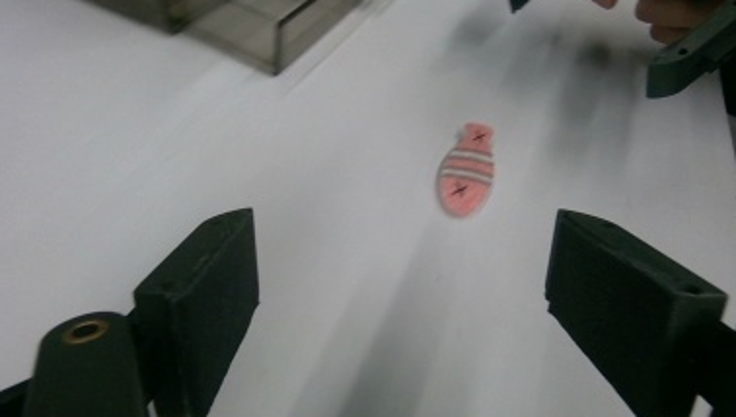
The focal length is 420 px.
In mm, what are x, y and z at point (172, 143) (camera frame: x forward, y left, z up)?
(191, 89, 30)

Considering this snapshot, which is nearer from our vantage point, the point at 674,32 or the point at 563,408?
the point at 563,408

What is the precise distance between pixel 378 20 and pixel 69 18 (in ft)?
0.592

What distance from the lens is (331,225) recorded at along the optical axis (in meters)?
0.177

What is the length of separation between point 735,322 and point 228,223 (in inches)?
8.09

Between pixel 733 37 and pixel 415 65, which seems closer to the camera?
pixel 733 37

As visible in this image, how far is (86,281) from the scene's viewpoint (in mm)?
148

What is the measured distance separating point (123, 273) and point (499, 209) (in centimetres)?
15.6

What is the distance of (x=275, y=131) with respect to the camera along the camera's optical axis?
204 mm

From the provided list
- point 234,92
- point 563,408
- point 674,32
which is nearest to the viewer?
point 563,408

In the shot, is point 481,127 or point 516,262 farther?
point 481,127

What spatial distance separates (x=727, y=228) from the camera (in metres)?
0.207

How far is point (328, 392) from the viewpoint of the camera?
13.7 centimetres

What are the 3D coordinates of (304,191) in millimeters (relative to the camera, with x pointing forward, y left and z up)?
(185, 28, 7)

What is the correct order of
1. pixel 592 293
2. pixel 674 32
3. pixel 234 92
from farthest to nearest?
pixel 674 32 > pixel 234 92 > pixel 592 293

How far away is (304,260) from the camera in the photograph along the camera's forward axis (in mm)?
165

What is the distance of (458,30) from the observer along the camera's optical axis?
0.930 feet

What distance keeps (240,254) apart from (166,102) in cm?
15.2

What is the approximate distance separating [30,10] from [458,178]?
0.829 feet

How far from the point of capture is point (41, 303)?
0.141 m

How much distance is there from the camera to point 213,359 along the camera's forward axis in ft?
0.246

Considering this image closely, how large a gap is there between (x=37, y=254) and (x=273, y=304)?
87 mm

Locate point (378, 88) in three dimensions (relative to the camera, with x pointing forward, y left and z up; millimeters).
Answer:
(235, -6, 66)
